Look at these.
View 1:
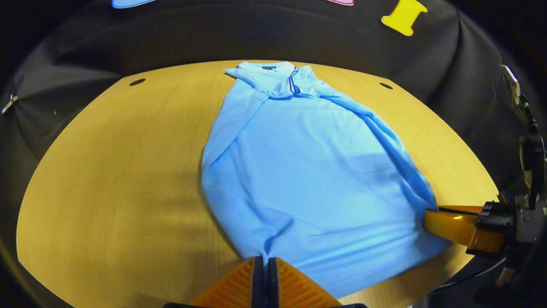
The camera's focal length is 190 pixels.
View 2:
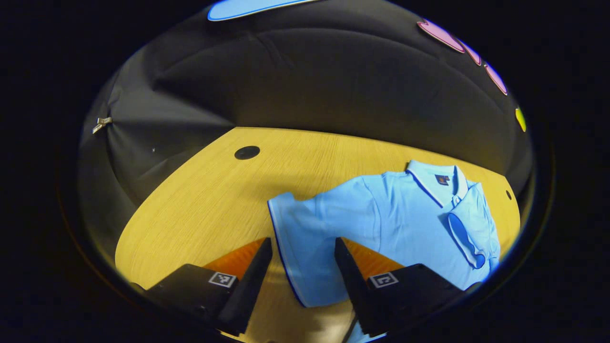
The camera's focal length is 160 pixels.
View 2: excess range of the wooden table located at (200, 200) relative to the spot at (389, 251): 6 centimetres.
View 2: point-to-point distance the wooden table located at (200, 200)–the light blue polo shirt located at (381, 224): 24 centimetres.
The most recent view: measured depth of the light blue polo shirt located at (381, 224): 15 centimetres.
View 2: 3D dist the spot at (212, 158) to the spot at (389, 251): 34 centimetres.
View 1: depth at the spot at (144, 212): 15 centimetres.
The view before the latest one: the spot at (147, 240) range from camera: 13 centimetres.
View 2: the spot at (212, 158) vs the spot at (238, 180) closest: The spot at (238, 180).
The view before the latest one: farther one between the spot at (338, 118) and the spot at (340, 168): The spot at (338, 118).
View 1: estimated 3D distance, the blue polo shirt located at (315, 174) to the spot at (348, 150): 7 centimetres.
